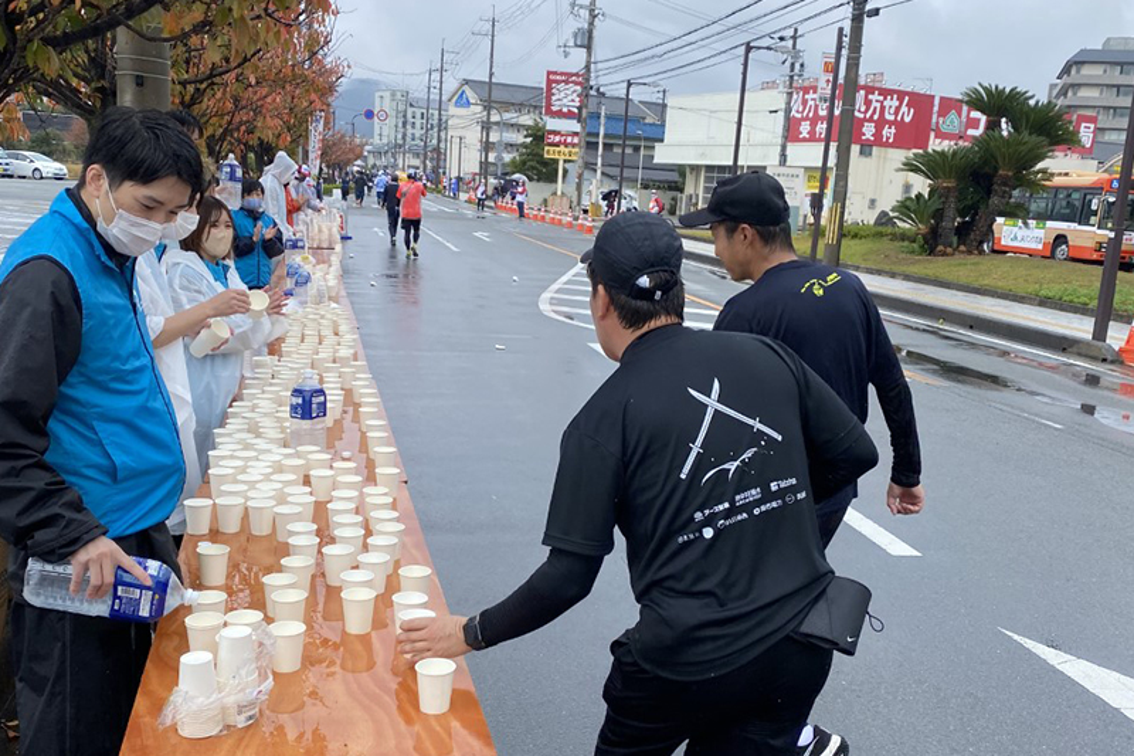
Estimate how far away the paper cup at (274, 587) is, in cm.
251.8
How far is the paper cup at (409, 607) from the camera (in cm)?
253.9
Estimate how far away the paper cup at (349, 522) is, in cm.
296.5
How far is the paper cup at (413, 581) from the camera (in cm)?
264.3
